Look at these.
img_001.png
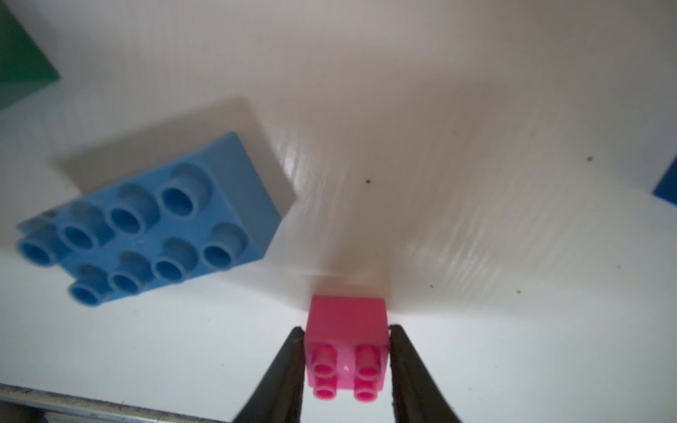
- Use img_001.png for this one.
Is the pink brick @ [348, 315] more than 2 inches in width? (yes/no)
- No
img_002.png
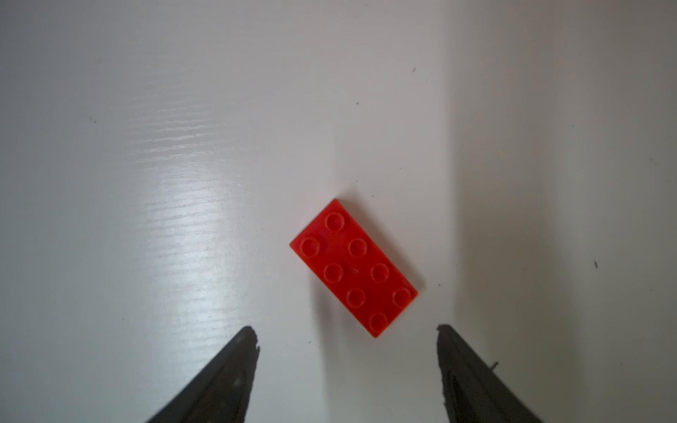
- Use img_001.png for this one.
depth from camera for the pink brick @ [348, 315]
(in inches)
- About 3.6 inches.
